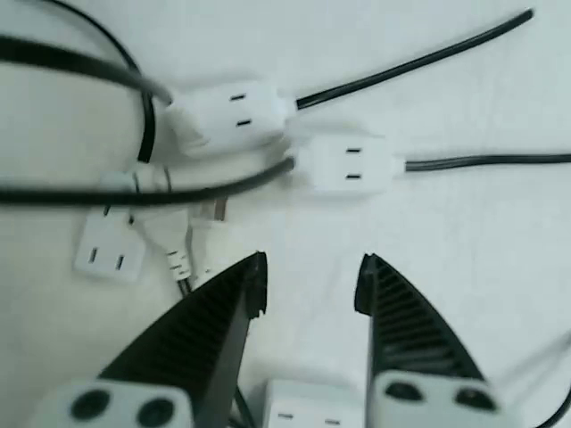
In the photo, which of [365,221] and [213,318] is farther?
[365,221]

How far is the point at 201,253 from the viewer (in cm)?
20.1

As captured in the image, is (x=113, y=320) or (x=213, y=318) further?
(x=113, y=320)

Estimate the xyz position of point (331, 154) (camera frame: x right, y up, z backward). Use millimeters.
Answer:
(24, 25, -190)

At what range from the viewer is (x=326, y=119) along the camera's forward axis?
0.200 meters

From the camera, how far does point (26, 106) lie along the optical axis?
198mm

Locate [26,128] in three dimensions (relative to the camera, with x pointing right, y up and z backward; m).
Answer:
(-0.124, 0.039, -0.199)

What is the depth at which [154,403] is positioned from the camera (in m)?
0.073

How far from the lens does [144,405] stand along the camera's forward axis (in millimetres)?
72

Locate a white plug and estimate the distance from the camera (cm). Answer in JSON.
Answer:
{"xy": [202, 240], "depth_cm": 20.1}

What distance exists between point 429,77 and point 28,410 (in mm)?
262

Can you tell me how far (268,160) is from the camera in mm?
201

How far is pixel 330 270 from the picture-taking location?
203 millimetres

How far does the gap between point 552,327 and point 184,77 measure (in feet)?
0.730

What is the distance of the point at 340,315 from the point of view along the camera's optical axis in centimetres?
20.4

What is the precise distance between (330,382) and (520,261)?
113mm

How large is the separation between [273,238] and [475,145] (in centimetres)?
11.0
